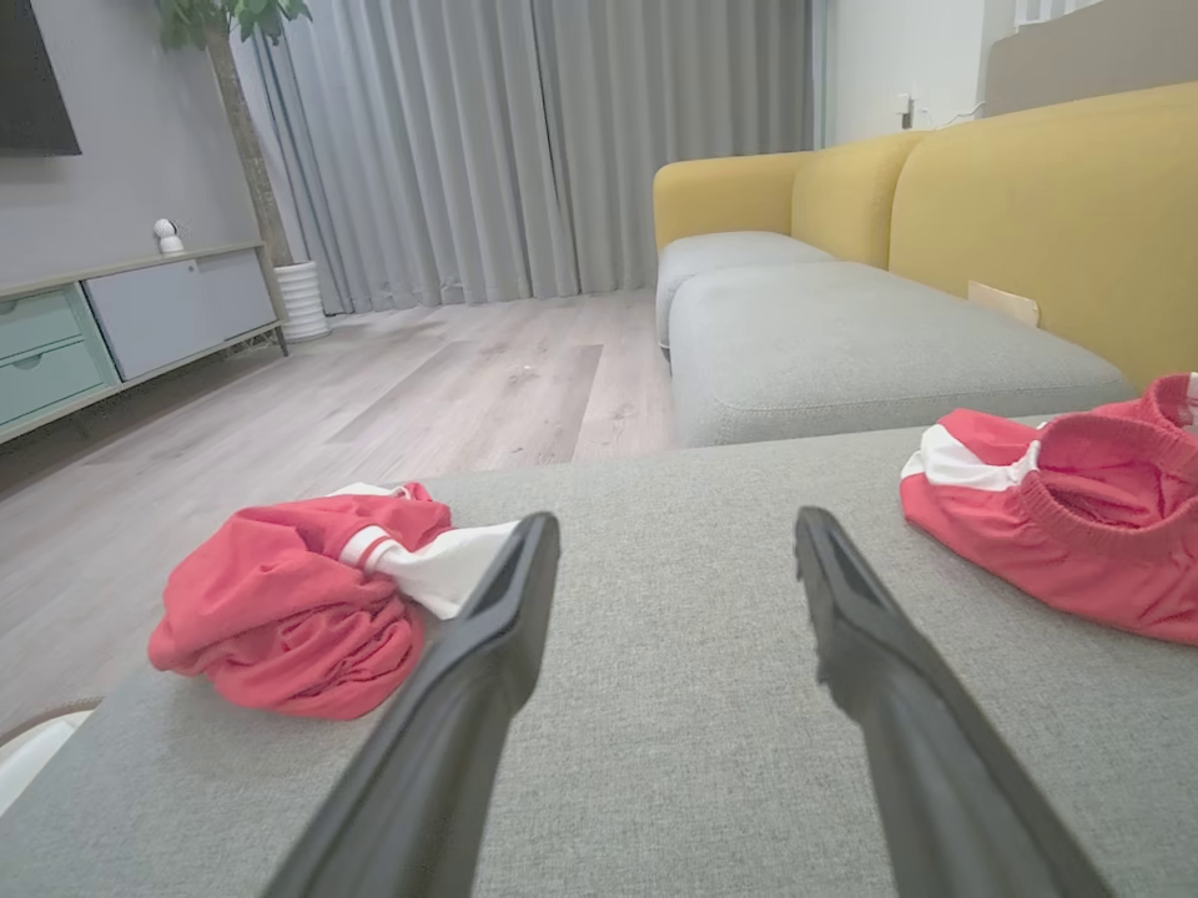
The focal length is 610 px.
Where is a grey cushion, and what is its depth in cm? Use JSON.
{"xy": [826, 347], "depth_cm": 83.6}
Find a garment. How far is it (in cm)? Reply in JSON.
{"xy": [1131, 509], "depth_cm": 27.5}
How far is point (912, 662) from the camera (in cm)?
7.1
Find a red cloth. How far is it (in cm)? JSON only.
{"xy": [300, 631], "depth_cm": 27.1}
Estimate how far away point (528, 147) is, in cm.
347.9
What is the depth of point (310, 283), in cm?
304.0
